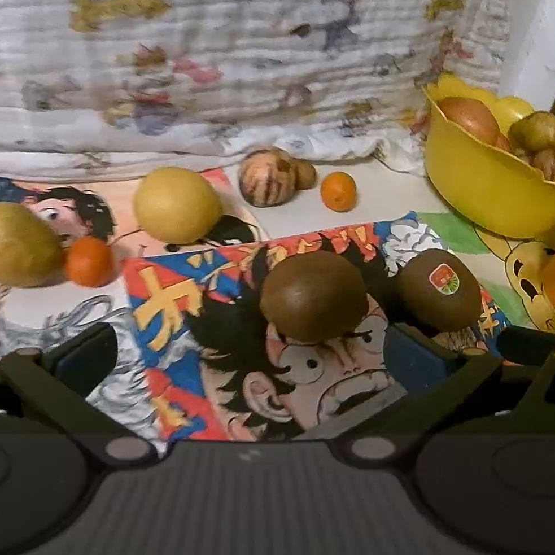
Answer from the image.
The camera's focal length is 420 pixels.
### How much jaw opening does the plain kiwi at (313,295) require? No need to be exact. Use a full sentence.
The real width of the plain kiwi at (313,295) is roughly 7cm.

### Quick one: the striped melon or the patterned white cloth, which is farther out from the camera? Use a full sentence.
Comparing the patterned white cloth with the striped melon, the object at greater depth is the striped melon.

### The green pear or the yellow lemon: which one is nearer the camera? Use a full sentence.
Between the green pear and the yellow lemon, the lens is nearest to the green pear.

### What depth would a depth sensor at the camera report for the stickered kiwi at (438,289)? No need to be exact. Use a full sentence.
The range from the camera to the stickered kiwi at (438,289) is 26cm.

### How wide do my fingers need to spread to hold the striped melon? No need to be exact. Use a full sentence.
The estimated width of the striped melon is 5cm.

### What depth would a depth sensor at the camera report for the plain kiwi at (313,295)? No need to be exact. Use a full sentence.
The plain kiwi at (313,295) lies at roughly 24cm from the camera.

